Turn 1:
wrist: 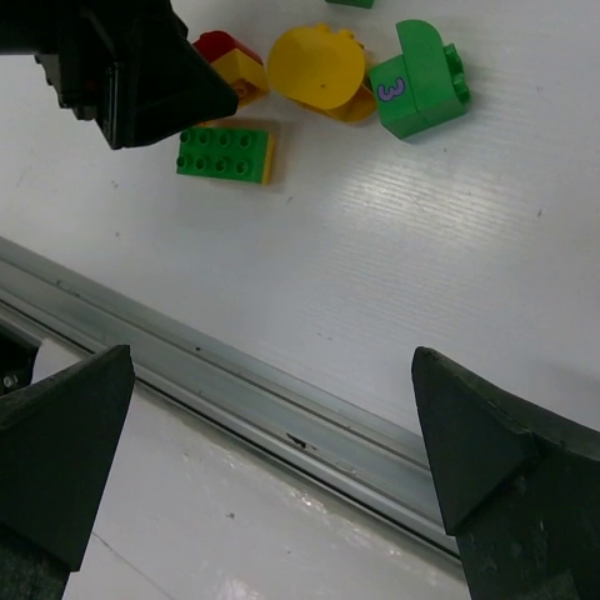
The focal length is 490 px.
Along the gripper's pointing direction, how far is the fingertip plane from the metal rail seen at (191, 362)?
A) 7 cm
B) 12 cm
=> B)
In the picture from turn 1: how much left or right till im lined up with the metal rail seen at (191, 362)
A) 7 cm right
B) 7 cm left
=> B)
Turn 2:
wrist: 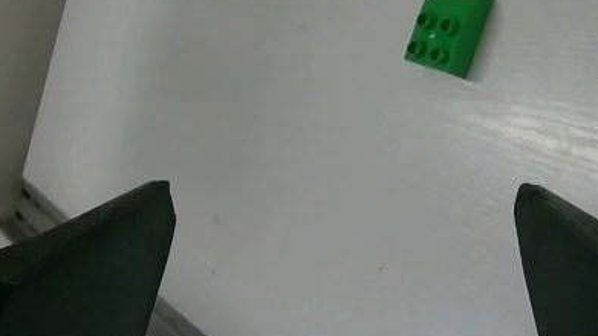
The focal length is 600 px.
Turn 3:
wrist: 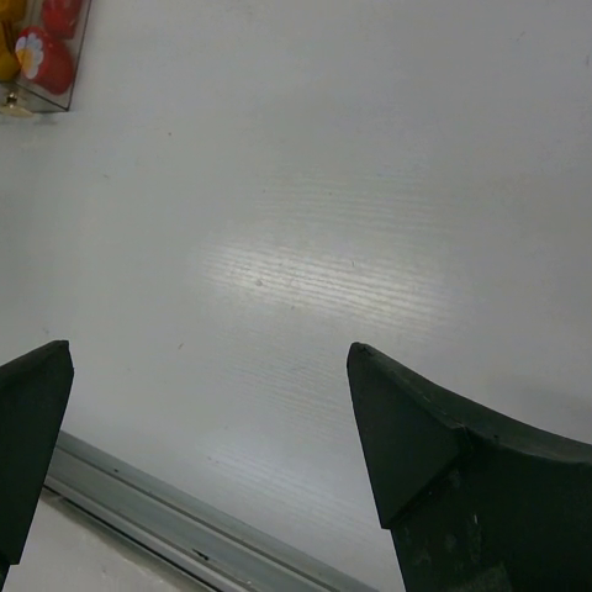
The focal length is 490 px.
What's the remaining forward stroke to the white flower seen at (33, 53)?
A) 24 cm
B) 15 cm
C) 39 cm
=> C)
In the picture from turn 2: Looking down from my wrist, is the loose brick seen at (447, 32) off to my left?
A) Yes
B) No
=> B)
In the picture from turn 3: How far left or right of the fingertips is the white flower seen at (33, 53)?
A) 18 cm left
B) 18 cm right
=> A)
